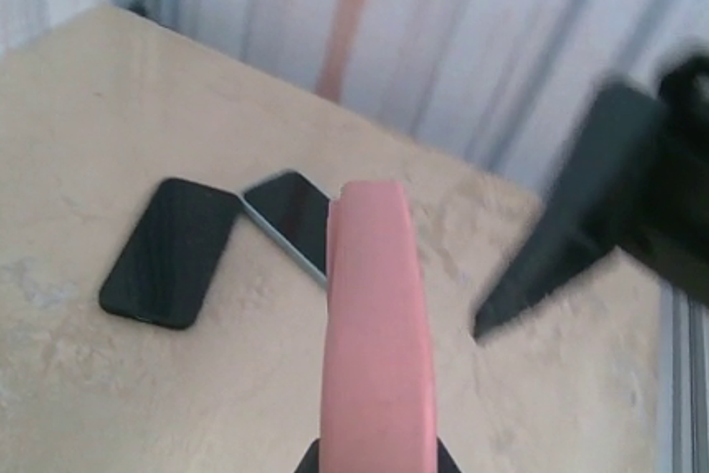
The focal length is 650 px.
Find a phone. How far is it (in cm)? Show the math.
Pixel: (162, 272)
Edges: (130, 237), (215, 270)
Apparent size = sqrt((215 - 130)^2 + (270 - 237)^2) = 91 px
Real size: about 7.3 cm
Depth = focal length * real size / apparent size = 650 * 7.3 / 91 = 52.1 cm
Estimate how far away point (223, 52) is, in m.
0.824
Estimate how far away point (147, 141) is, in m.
0.612
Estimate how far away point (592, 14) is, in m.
0.648
